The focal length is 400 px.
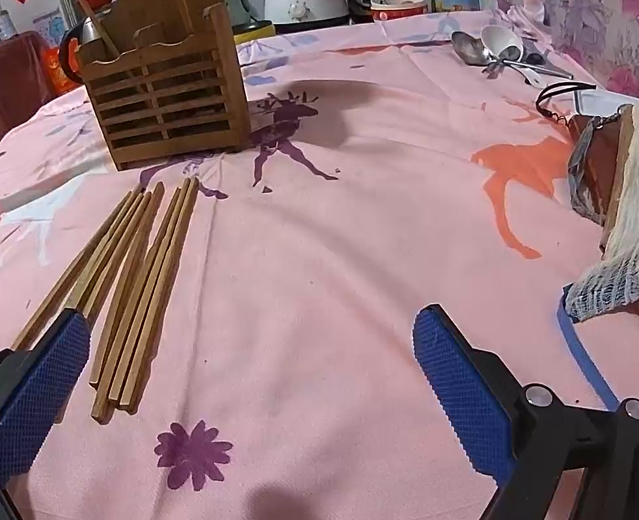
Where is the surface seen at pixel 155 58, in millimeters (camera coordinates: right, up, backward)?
(-140, 175, -297)

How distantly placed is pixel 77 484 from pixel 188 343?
3.64 inches

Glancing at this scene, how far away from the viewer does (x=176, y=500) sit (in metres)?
0.13

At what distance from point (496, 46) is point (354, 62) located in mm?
218

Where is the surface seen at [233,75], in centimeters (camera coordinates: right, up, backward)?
(-7.7, 17.0, -33.7)

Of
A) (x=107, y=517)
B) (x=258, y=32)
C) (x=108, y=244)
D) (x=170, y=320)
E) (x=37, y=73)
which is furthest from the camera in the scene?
(x=37, y=73)

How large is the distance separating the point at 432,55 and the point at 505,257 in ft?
1.36

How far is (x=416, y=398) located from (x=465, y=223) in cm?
11.8

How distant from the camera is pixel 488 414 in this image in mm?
77

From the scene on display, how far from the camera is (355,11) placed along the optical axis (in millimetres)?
870

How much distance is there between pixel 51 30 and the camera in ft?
5.86

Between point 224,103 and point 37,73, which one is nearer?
point 224,103

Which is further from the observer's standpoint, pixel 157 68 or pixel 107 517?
pixel 157 68

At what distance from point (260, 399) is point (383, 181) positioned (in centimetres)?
17.4

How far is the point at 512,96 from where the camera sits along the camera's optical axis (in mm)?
361

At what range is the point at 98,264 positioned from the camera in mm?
244

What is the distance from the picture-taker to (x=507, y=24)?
0.58 meters

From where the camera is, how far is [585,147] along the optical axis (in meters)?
0.24

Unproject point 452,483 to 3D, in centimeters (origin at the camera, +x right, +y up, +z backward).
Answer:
(5.1, -8.1, -12.4)

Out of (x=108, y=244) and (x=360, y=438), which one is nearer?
(x=360, y=438)

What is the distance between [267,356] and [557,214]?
0.19 metres

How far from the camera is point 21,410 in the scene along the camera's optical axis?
0.06 metres

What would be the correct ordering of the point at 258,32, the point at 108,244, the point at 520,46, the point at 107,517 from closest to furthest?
the point at 107,517 → the point at 108,244 → the point at 520,46 → the point at 258,32
